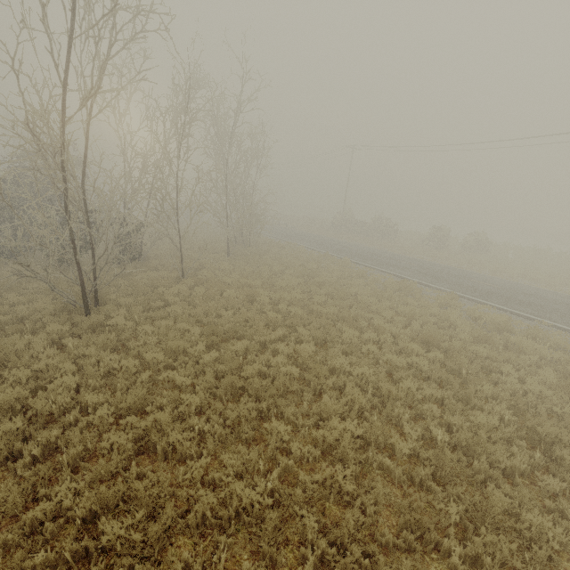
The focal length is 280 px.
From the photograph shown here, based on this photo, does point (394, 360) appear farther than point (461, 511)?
Yes

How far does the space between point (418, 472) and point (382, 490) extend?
883 mm

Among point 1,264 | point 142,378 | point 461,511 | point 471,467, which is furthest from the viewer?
point 1,264

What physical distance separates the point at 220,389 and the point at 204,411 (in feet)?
2.02

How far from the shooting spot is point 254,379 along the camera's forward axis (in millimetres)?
6879

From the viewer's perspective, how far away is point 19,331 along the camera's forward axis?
8922 mm

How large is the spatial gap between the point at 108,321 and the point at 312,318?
7.14 m

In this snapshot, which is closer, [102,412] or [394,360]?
[102,412]

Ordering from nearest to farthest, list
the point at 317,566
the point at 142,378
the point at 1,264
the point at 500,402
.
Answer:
the point at 317,566 < the point at 142,378 < the point at 500,402 < the point at 1,264

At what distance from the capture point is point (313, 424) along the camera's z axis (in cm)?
631

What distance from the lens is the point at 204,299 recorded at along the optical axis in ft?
40.0

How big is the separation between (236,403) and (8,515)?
4014mm

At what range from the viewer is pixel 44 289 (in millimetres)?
11758

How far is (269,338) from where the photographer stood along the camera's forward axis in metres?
9.51

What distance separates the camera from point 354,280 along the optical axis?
16125 mm

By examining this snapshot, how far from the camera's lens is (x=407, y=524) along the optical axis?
4.37m

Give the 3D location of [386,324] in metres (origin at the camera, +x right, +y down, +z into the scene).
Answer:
(3.87, 1.51, 10.83)

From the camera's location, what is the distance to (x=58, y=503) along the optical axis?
4215 mm

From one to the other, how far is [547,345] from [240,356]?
10754 mm

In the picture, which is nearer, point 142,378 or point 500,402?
point 142,378

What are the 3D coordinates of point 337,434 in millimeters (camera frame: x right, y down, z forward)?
(1046, 2944, 5625)
